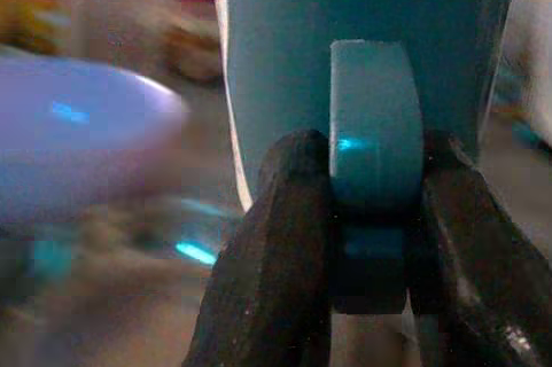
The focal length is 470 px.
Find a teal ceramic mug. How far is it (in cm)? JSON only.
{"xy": [363, 39], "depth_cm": 9.5}
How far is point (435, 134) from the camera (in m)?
0.09
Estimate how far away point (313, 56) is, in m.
0.10
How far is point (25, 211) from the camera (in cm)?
21.0
